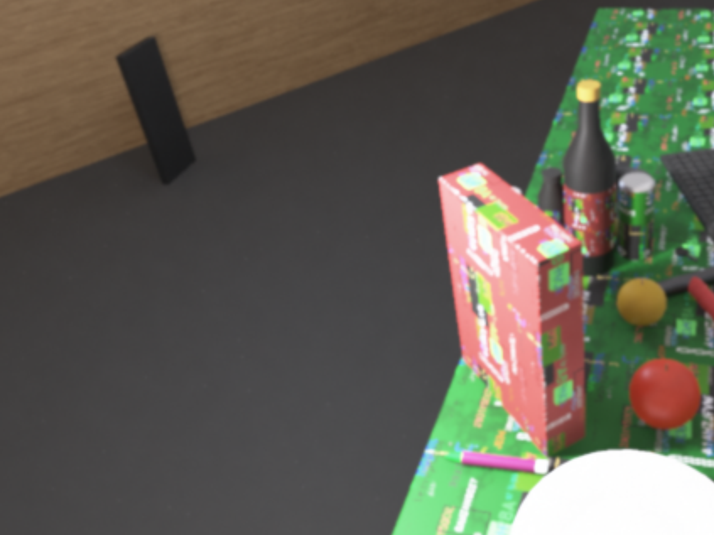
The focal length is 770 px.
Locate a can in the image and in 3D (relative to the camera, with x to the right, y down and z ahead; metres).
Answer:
(635,216), at (0.412, -0.073, 1.085)

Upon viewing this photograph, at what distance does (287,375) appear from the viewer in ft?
7.65

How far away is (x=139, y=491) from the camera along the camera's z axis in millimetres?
2103

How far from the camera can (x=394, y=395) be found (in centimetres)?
218.1

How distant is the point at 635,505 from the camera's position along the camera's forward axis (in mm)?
810

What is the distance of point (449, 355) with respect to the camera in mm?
2262

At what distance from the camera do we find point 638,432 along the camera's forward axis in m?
0.89

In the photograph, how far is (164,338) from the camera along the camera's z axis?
8.461 feet

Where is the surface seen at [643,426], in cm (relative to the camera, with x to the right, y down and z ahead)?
(34.5, 19.4, 89.3)

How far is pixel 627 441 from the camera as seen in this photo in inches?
34.69
